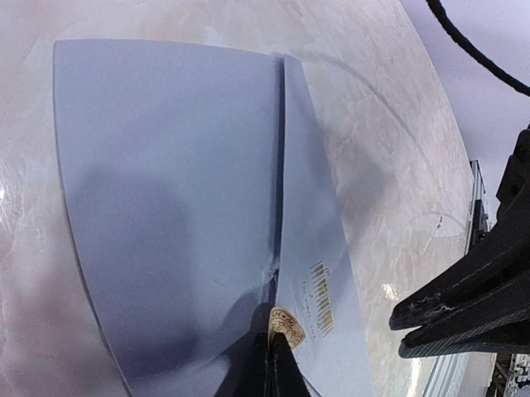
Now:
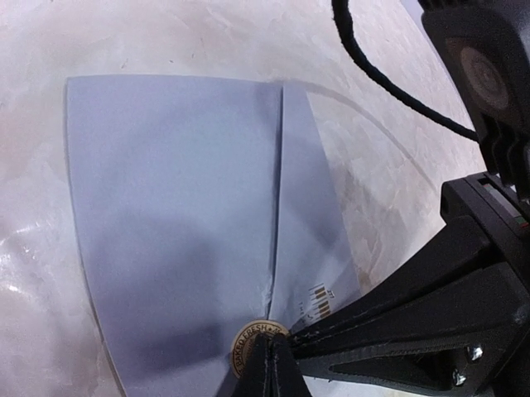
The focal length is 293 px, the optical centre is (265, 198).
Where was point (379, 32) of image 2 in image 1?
out of view
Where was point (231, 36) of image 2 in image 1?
out of view
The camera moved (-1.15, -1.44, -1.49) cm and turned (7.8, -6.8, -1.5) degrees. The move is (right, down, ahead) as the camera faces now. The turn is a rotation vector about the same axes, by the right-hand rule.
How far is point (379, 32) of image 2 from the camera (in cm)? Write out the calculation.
Match in image 1: out of view, so can't triangulate
Depth by eye: about 24.2 cm
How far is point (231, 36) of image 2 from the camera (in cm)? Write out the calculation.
Match in image 1: out of view, so can't triangulate
Depth by eye: about 12.9 cm
